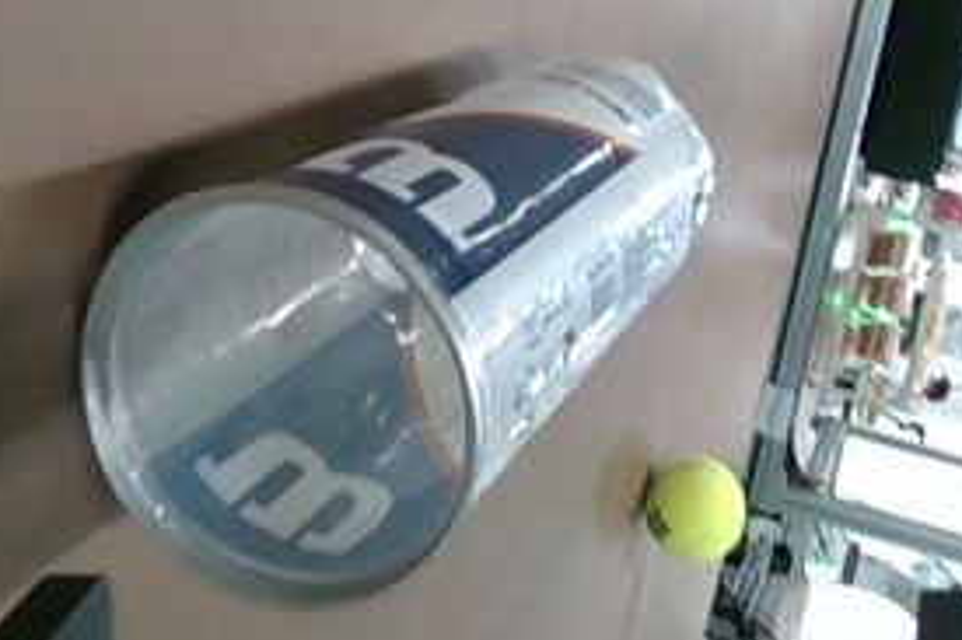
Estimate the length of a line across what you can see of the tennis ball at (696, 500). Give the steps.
Actual size: about 6.8 cm
Edge pixels: (696, 456), (696, 561)
Size in pixels = 561 - 456 = 105 px
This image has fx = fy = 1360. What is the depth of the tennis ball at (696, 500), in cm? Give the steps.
Distance from the camera = focal length * actual size / size in pixels = 1360 * 6.8 / 105 = 88.1 cm
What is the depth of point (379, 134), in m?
0.284
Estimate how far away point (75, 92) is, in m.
0.220
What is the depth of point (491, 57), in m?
0.407
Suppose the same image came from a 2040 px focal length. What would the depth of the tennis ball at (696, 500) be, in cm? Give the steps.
Distance from the camera = focal length * actual size / size in pixels = 2040 * 6.8 / 105 = 132.1 cm
